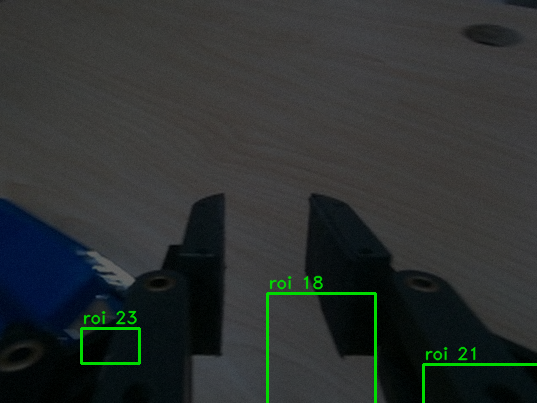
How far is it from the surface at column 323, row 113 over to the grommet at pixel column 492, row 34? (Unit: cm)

21.1

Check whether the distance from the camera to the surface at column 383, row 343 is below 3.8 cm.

No.

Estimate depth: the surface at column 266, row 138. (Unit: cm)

25.4

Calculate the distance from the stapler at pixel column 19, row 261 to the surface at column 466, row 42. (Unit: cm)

39.0

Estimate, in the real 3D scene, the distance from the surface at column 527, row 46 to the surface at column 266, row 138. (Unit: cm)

26.5

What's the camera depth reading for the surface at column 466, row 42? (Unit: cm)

34.9

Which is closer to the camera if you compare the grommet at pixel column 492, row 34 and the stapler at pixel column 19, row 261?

stapler

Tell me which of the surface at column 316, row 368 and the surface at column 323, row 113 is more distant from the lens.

surface at column 323, row 113

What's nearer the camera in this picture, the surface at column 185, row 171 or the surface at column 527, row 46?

surface at column 185, row 171

